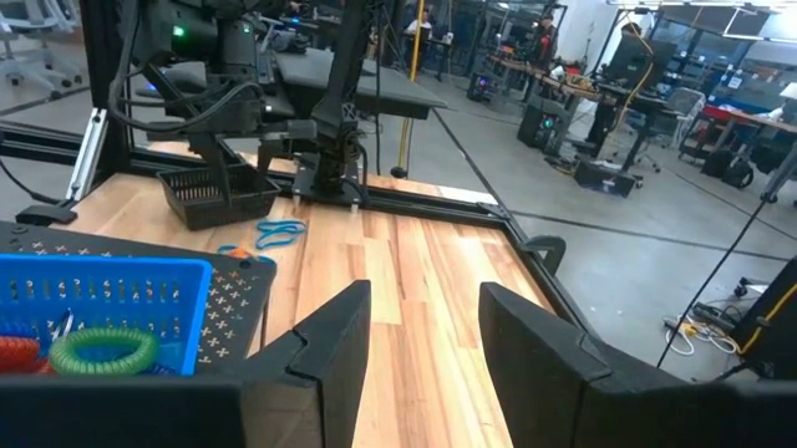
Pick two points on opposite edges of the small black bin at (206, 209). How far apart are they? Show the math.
True size ≈ 15.9 cm
Edges: (169, 202), (278, 190)
Size in the image = sqrt((278 - 169)^2 + (202 - 190)^2) = 110 px
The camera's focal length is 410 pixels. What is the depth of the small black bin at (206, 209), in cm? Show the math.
Depth = focal length * true size / size in the image = 410 * 15.9 / 110 = 59.3 cm
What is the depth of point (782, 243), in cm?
407.8
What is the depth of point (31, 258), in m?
0.21
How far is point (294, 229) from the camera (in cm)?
66.4
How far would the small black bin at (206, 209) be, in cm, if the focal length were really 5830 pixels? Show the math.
Depth = focal length * true size / size in the image = 5830 * 15.9 / 110 = 842.7 cm
